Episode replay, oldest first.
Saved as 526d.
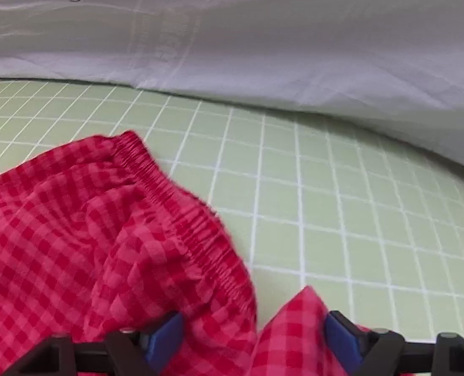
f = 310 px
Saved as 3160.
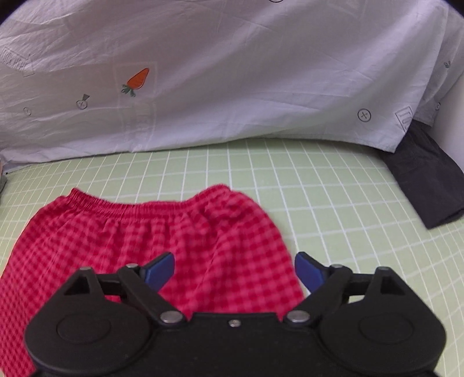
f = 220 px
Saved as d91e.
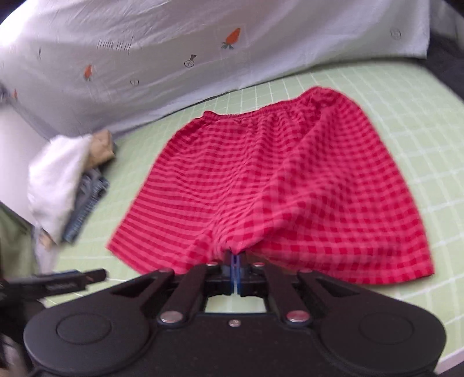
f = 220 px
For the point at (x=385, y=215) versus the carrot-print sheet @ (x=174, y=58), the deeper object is the carrot-print sheet @ (x=174, y=58).
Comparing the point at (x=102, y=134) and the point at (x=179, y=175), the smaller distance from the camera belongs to the point at (x=179, y=175).
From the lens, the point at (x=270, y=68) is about 49 centimetres away.
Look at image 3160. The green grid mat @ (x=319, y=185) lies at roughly 34 centimetres from the camera.
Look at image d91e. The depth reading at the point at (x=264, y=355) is 4 centimetres.
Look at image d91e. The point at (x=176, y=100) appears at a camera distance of 61 centimetres.
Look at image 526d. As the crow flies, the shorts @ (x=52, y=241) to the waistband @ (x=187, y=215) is 9 centimetres.
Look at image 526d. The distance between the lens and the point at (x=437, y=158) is 39 centimetres.
